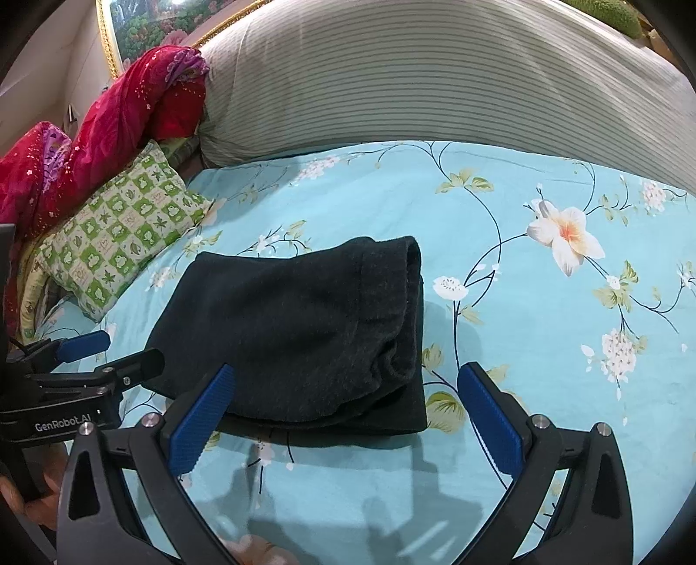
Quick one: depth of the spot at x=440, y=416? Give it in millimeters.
Approximately 152 mm.
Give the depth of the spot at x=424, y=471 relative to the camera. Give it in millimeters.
129 mm or so.
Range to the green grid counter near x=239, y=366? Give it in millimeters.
This photo doesn't show any green grid counter.
